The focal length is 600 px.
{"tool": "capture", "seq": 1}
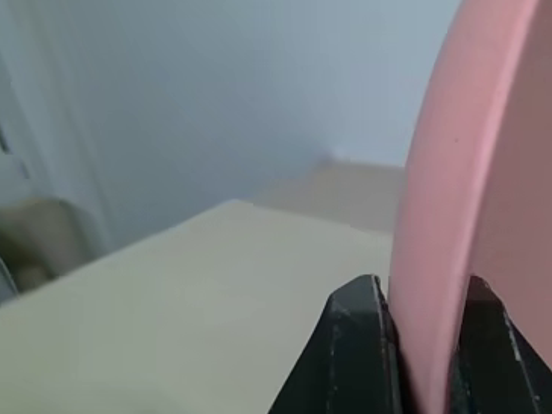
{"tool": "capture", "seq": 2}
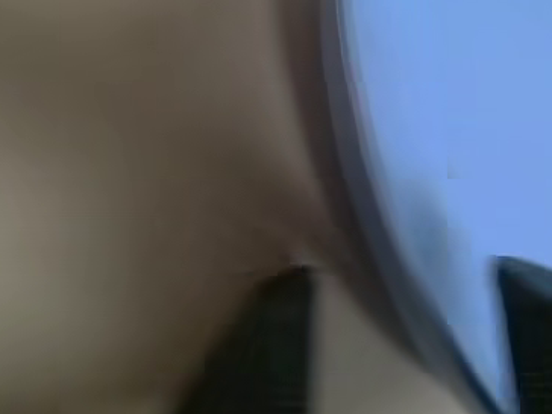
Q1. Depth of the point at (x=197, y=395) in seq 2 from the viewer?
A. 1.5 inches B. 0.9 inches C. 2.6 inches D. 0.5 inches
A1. C. 2.6 inches

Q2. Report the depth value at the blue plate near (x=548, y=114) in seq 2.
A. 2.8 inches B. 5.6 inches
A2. B. 5.6 inches

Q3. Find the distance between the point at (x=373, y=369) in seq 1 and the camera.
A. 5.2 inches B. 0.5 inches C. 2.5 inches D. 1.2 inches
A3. C. 2.5 inches

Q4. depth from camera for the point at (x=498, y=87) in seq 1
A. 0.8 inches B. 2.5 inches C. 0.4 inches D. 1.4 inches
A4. B. 2.5 inches

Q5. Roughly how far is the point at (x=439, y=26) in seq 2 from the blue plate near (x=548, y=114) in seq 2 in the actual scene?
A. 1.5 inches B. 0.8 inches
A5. A. 1.5 inches

